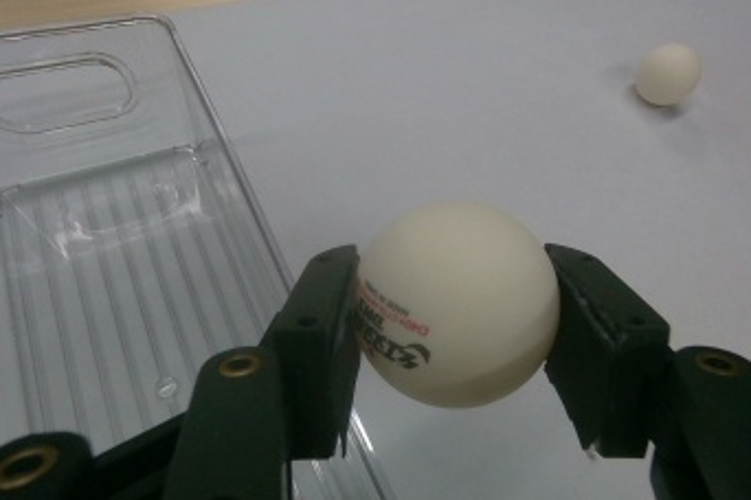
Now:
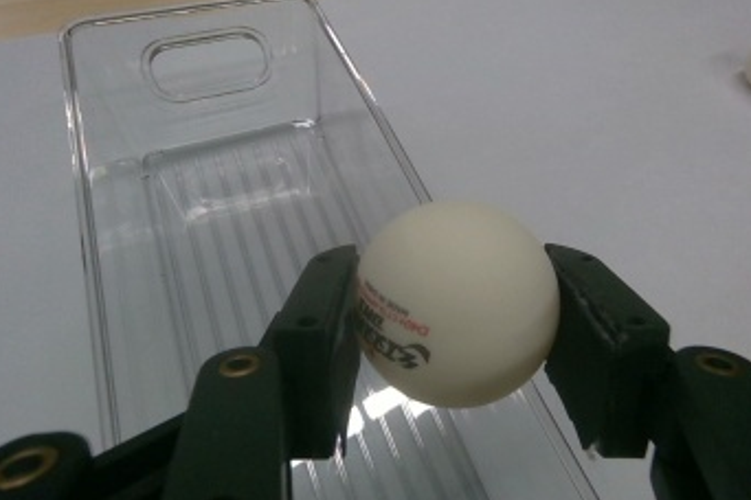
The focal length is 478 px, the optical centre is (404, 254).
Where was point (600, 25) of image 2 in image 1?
[500, 38]
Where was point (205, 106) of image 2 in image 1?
[63, 136]
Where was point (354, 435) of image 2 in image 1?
hidden
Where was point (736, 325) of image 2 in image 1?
hidden
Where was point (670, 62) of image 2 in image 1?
[567, 75]
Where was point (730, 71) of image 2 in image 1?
[622, 83]
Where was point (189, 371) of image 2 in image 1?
hidden
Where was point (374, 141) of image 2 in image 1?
[260, 166]
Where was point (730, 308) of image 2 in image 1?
hidden
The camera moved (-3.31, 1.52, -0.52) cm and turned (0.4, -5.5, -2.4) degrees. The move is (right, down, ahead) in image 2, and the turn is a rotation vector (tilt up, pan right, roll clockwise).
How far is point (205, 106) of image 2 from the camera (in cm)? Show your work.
Match in image 1: (63, 136)
Lens distortion: small
With the camera's turn undone = (63, 136) rotated by (-0.4, 5.5, 2.4) degrees = (133, 134)
Shift in x = 133 - 205 = -72 px
Pixels from centre = 133 - 404 = -271 px
Depth = (focal length * move right - pixels from centre * move ahead) / shift = (478 * (-3.31) - (-271) * (-0.52)) / (-72) = (-1582.18 - 140.92) / (-72) = -1723.1 / (-72) = 23.9 cm
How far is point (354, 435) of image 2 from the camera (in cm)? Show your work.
Match in image 1: hidden, so can't triangulate
Estimated depth: about 18.4 cm
